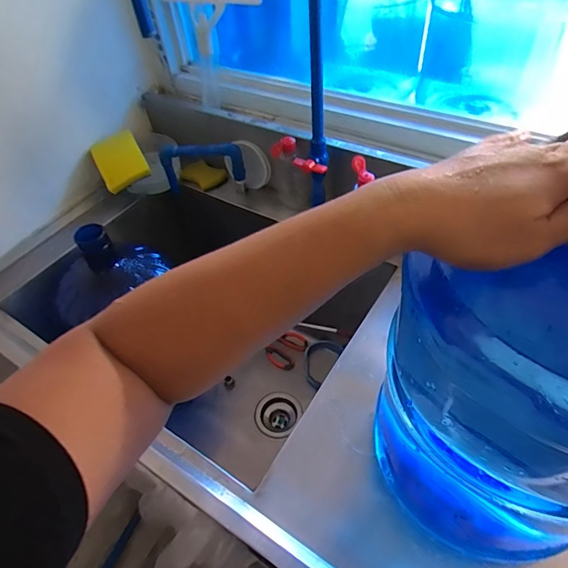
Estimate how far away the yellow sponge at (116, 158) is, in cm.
90.5
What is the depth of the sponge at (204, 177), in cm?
99.0
